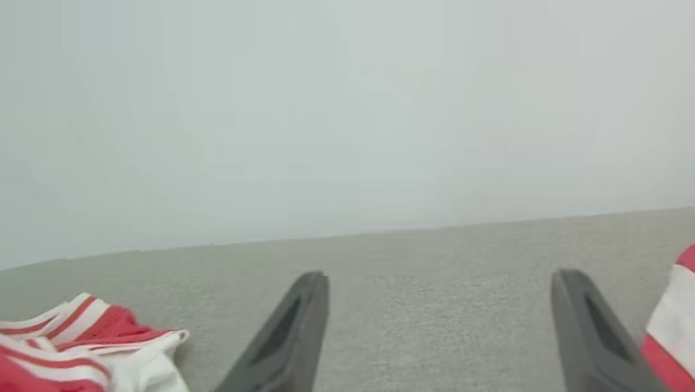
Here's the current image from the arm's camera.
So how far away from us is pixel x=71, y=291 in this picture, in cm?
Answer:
45.1 centimeters
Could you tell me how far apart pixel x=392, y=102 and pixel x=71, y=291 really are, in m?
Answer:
0.341 meters
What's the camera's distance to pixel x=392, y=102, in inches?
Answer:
23.6 inches
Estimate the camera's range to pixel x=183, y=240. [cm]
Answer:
66.0 centimeters
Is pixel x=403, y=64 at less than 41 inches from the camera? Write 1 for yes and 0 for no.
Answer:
1
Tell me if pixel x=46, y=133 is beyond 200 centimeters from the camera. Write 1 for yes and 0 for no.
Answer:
0
